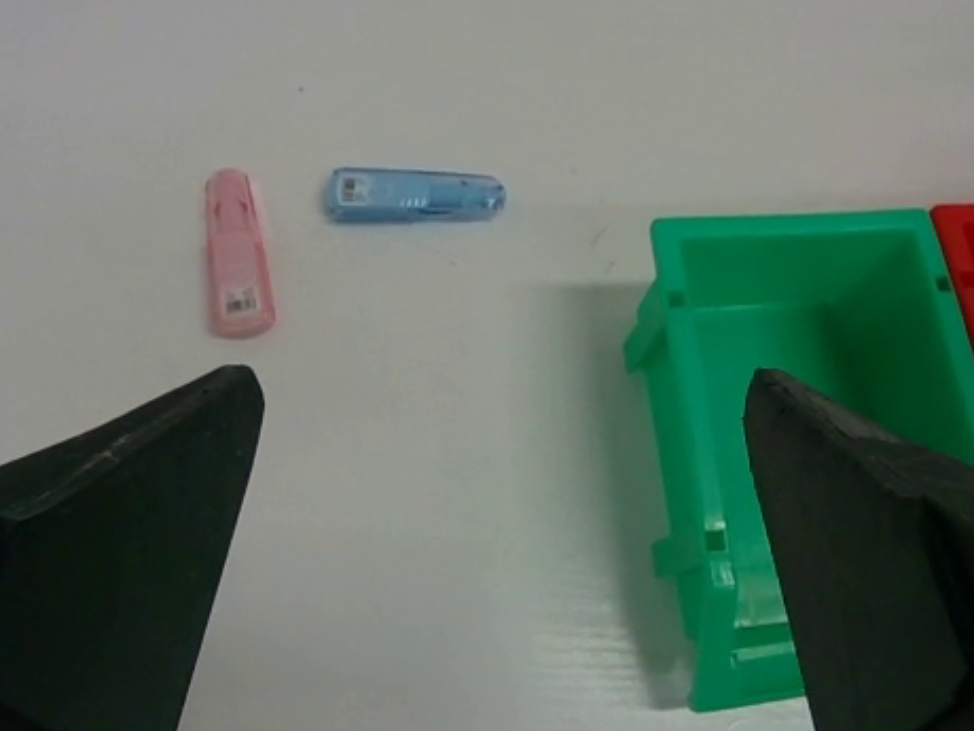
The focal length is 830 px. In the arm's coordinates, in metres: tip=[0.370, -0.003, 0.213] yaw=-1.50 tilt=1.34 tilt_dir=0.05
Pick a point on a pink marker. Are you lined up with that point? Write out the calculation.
Pink marker: pixel (236, 248)
Where the gripper would land, going straight down: (474, 560)
Offset right in the picture ≈ -0.112 m
Offset up in the picture ≈ 0.132 m
Picture right, in the arm's axes = (cos(yaw), sin(yaw)) = (cos(-1.50), sin(-1.50)) = (0.071, -0.997)
Picture up, in the arm's axes = (-sin(yaw), cos(yaw)) = (0.997, 0.071)
Move = offset right * picture right + offset up * picture up = -0.112 * (0.071, -0.997) + 0.132 * (0.997, 0.071) = (0.124, 0.121) m
Target = tip + move = (0.370, -0.003) + (0.124, 0.121) = (0.494, 0.118) m
Length of the move = sqrt(0.124^2 + 0.121^2) = 0.173 m
Lined up (within 0.02 m)? 0.173 >= 0.02, so no
